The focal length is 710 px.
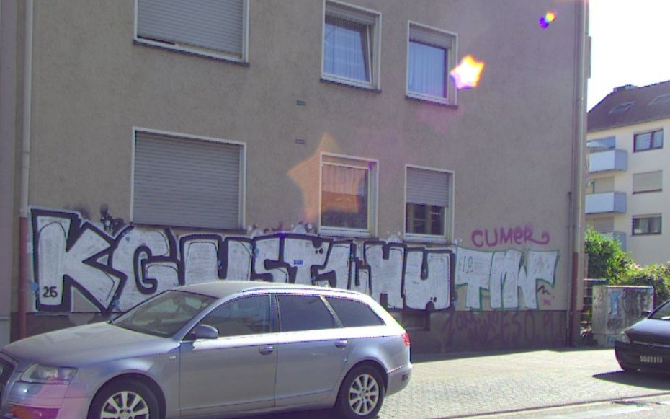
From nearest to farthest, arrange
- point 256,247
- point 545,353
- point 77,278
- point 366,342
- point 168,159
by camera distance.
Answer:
point 366,342
point 77,278
point 168,159
point 256,247
point 545,353

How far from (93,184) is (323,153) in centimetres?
460

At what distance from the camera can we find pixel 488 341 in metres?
16.0

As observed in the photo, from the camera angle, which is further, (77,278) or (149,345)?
(77,278)

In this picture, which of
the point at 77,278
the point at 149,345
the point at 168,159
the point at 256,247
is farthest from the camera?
the point at 256,247

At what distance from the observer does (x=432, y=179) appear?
50.1 feet

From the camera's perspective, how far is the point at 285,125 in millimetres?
12848

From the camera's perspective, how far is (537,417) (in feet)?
27.5

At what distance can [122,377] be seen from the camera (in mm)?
6129

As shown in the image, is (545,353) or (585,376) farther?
(545,353)

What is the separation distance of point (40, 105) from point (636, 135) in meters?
49.8

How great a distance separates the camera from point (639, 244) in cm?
5180

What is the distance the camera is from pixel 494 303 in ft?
53.0

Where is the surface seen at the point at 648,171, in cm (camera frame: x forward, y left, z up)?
(5201, -2066, 224)

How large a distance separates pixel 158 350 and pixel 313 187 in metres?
10.0

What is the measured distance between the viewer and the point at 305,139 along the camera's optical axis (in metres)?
13.1

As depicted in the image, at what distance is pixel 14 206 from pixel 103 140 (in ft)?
5.61

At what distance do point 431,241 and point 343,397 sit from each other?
762 centimetres

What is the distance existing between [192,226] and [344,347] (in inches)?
183

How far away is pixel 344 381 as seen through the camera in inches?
302

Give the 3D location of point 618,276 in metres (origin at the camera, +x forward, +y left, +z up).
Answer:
(19.83, -7.28, -1.74)

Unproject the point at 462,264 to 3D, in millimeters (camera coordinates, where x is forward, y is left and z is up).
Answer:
(15592, -2632, -1138)

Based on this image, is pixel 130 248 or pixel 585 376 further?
pixel 585 376
